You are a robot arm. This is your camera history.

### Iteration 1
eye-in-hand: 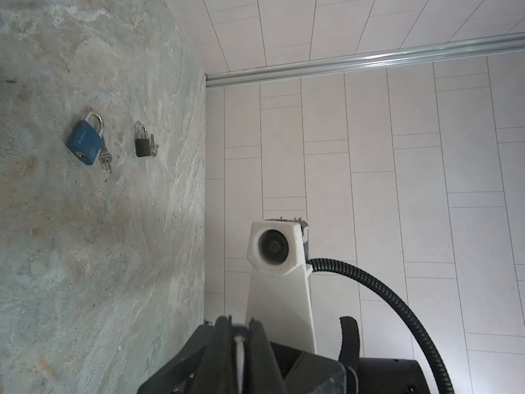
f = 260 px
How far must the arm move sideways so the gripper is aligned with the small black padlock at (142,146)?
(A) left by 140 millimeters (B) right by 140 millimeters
(A)
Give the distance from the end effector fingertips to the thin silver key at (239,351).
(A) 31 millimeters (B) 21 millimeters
(B)
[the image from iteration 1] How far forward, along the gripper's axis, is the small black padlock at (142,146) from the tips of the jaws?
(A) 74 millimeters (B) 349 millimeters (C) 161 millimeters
(B)

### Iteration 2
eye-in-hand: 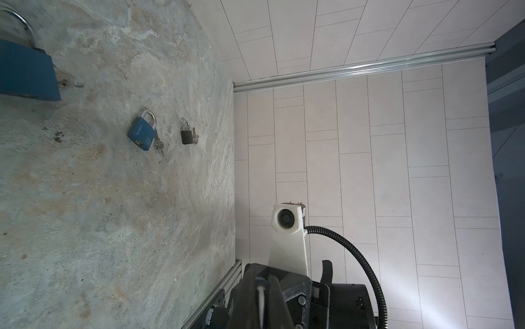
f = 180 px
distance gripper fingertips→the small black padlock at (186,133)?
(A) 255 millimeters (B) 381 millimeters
(B)
